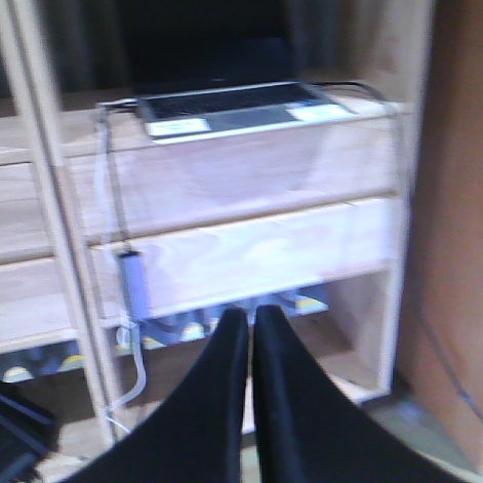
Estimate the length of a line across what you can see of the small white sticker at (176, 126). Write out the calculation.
True span ≈ 8.8 cm
Edge pixels: (147, 130), (207, 123)
Span in pixels = √((207 − 147)² + (130 − 123)²) = 60 px
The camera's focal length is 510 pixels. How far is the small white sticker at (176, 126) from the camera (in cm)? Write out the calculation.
Distance = focal length × true span / span in pixels = 510 × 8.8 / 60 = 74.8 cm
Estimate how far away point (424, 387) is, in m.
1.27
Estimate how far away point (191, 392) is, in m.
0.08
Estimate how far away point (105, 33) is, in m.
1.01
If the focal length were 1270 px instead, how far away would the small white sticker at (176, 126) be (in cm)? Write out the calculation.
Distance = focal length × true span / span in pixels = 1270 × 8.8 / 60 = 186.3 cm
